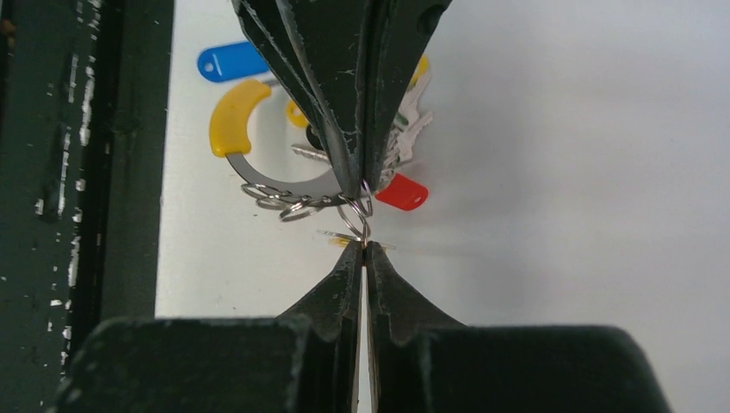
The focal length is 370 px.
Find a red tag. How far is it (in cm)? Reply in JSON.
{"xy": [404, 194], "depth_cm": 24.7}
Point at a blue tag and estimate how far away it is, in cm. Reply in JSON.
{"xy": [229, 62], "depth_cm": 23.5}
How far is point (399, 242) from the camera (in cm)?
25.4
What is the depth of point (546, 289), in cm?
27.9
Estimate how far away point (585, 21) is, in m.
0.322
